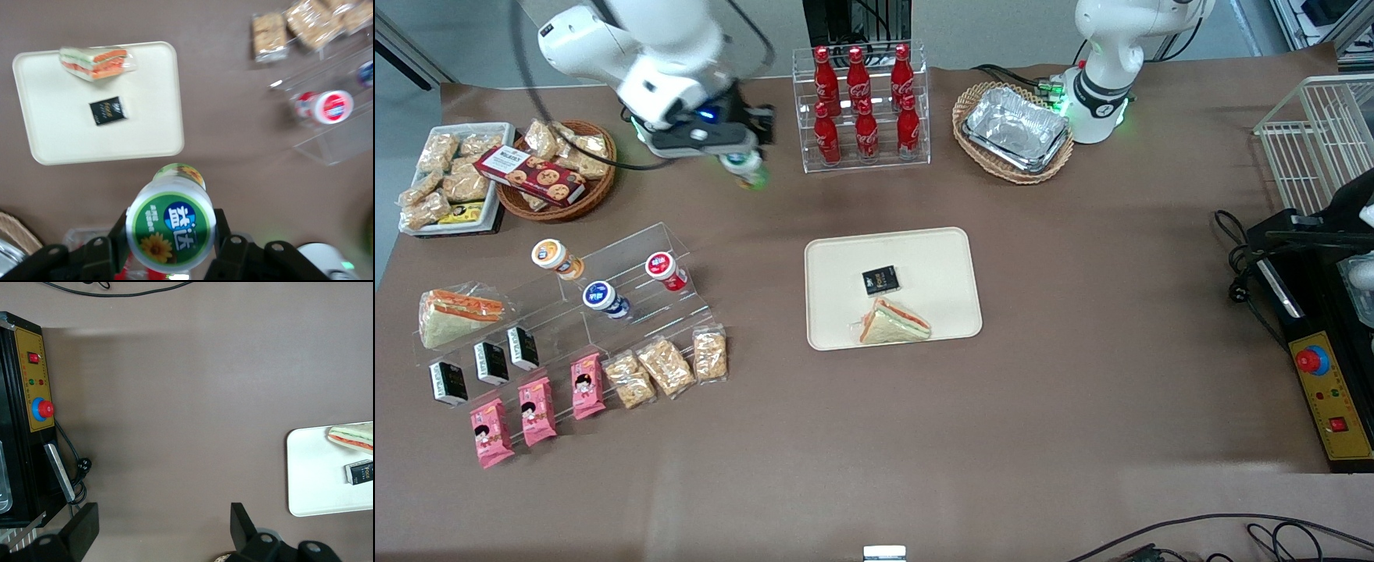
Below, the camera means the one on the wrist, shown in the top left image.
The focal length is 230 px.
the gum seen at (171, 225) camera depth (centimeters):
12.7
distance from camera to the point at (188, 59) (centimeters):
52.1
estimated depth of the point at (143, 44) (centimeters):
51.2
